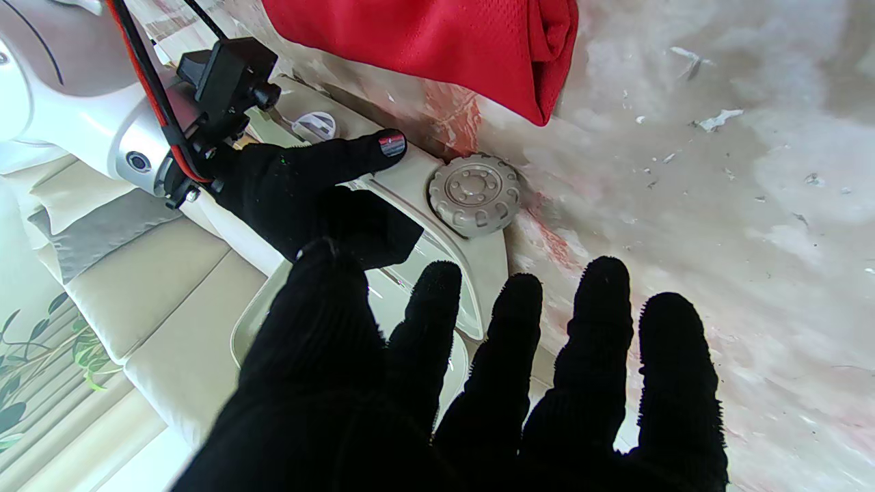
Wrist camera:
<question>Need to know the nearer one: the cloth @ (487,45) or the round grey wheel @ (475,185).
(A) the cloth
(B) the round grey wheel</question>
<answer>(A)</answer>
<question>Looking at the picture, what's the actual width of the round grey wheel @ (475,185)?
(A) 2.9 centimeters
(B) 1.6 centimeters
(C) 5.4 centimeters</question>
<answer>(C)</answer>
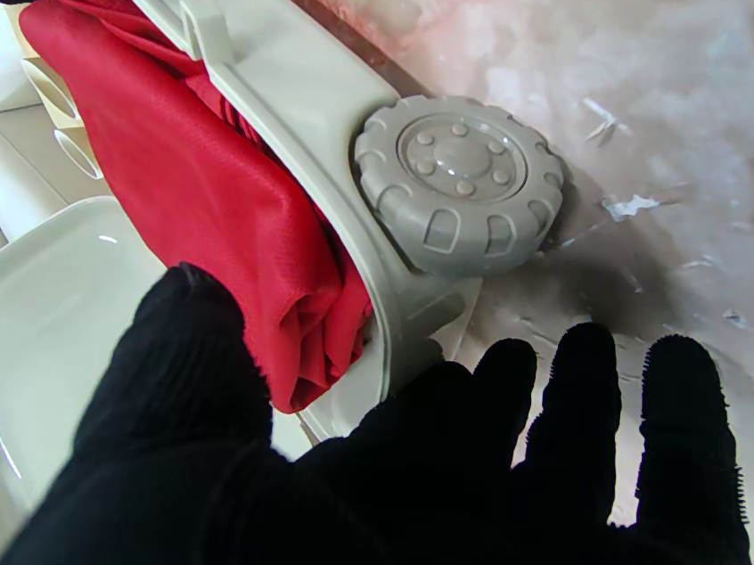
<question>Looking at the picture, what's the actual width of the grey wheel @ (459,169)?
(A) 1.4 centimeters
(B) 2.7 centimeters
(C) 5.1 centimeters
(D) 9.8 centimeters</question>
<answer>(C)</answer>
